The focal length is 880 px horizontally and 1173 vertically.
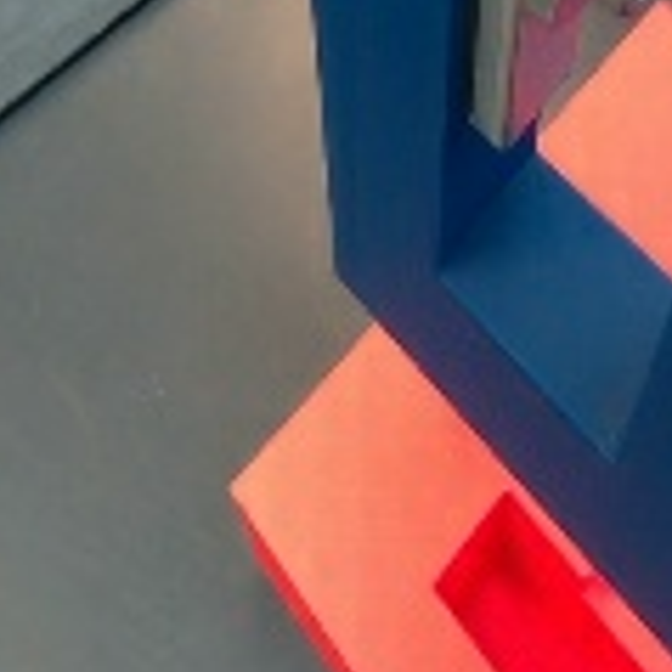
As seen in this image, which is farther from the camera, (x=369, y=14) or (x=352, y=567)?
(x=352, y=567)

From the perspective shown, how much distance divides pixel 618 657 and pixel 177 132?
0.861 ft

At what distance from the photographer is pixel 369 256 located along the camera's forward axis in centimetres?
18.7

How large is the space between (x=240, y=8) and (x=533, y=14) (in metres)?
0.348

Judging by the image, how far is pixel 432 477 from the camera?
288 mm

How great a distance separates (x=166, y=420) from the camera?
1.201 feet

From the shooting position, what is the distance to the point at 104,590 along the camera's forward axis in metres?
0.342

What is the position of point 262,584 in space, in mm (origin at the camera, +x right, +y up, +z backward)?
(-26, -68, -337)

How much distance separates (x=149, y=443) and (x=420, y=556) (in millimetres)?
132

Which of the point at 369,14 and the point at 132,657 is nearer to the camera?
the point at 369,14

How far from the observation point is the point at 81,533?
352 millimetres

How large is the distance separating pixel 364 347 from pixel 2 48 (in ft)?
0.780

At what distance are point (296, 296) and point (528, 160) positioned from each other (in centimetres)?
21.0

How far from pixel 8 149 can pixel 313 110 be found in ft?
0.486

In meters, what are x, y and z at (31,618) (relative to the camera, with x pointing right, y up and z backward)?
(-0.112, -0.077, -0.342)

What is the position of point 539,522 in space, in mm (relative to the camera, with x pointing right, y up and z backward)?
(63, -43, -276)

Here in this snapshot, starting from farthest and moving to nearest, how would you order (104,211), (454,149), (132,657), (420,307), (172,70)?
(172,70) → (104,211) → (132,657) → (420,307) → (454,149)

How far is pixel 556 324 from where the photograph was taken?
0.165 metres

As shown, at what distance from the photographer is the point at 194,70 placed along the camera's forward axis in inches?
17.13

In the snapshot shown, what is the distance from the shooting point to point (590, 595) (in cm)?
27.5

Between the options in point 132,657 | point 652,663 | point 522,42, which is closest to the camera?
point 522,42

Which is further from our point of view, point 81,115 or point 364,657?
point 81,115

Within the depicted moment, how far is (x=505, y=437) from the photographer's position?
0.607 feet
